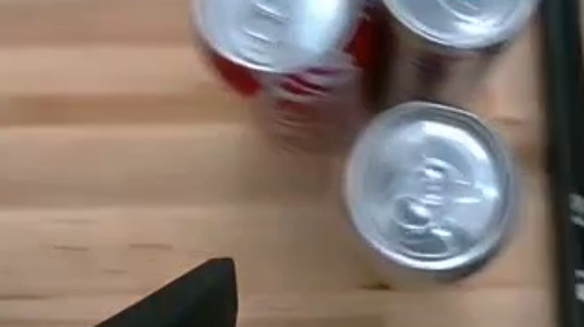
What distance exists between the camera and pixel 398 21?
184mm

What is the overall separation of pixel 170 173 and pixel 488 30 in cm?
19.8

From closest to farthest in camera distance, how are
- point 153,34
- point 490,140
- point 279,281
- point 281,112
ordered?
1. point 490,140
2. point 281,112
3. point 279,281
4. point 153,34

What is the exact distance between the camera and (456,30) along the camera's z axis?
178mm

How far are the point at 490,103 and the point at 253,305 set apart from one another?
6.40 inches

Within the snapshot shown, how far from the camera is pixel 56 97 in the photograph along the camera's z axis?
34.1 centimetres

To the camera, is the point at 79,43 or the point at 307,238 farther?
the point at 79,43

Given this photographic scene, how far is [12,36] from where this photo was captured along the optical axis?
0.350m

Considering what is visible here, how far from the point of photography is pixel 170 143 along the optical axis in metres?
0.329

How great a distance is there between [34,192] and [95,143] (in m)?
0.040

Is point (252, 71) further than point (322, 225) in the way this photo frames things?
No

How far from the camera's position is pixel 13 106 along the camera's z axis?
0.344 meters

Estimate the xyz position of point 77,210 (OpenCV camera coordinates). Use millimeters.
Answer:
(-109, 25, 330)

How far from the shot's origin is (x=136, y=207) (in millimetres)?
326

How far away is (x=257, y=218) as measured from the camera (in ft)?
1.037

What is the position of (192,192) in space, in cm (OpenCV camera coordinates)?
(-5.0, 1.5, 32.3)

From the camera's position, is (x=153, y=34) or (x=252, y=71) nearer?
(x=252, y=71)

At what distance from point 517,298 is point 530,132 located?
0.283 feet

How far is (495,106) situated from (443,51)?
0.471ft

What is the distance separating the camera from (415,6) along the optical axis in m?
0.182

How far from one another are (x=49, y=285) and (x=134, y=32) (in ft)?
0.458

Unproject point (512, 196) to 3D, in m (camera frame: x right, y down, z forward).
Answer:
(0.071, 0.010, 0.187)

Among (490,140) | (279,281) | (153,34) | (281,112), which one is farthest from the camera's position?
(153,34)
